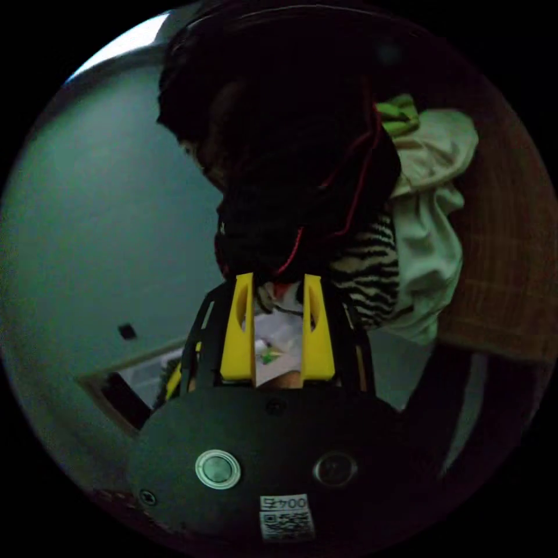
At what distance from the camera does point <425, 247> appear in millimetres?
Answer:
roughly 223 mm
